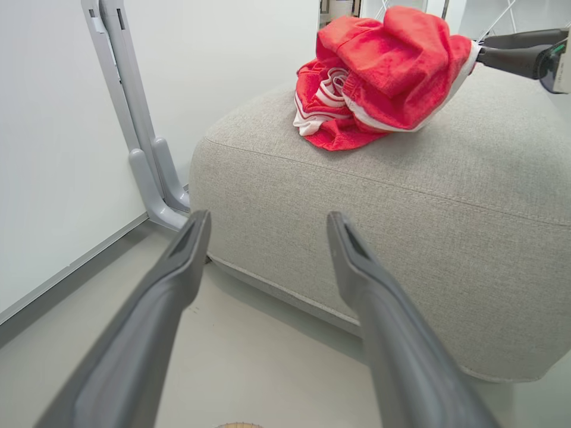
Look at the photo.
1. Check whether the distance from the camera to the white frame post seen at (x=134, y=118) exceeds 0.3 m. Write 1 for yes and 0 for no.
1
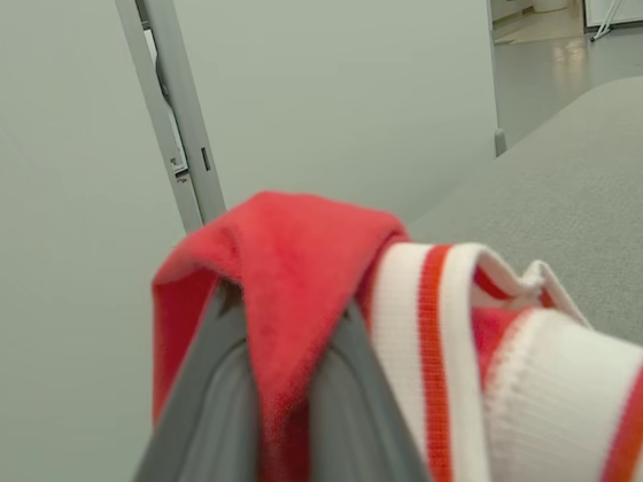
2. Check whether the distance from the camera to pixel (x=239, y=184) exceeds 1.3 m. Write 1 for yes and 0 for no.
0
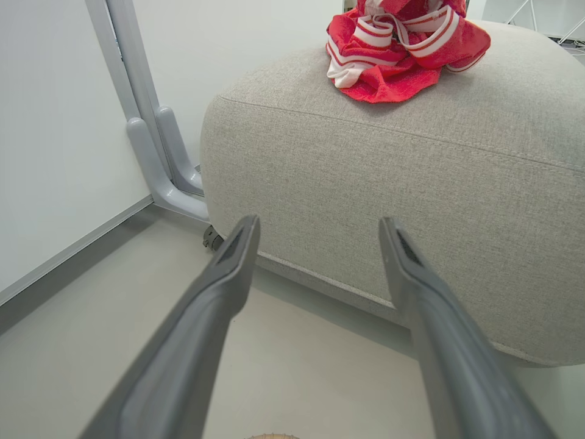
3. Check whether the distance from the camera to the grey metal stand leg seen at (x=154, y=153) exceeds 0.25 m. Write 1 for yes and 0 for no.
1
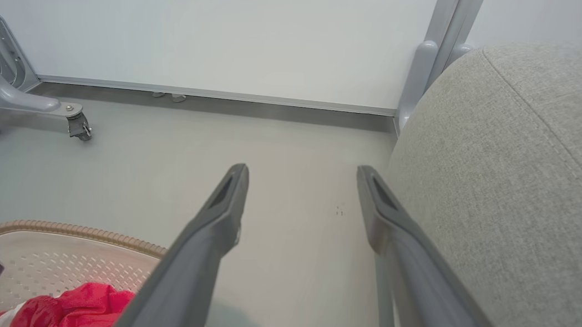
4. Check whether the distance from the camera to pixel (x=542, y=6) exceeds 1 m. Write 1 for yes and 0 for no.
0
